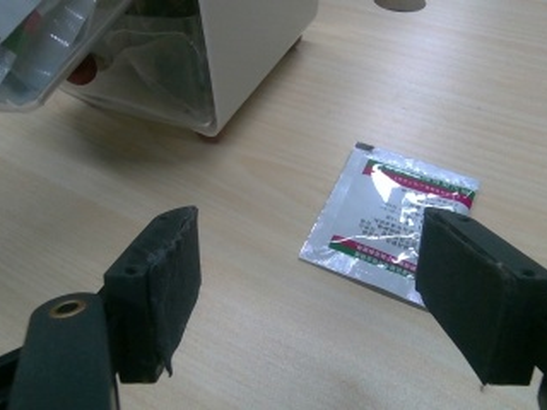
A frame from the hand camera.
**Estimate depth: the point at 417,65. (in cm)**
About 28.0 cm

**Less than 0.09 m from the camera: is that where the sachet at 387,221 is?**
No

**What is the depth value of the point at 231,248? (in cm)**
About 17.9 cm

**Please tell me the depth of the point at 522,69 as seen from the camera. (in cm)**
About 27.8 cm

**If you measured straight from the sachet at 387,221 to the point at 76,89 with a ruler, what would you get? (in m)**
About 0.180 m

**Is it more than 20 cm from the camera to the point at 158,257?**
No

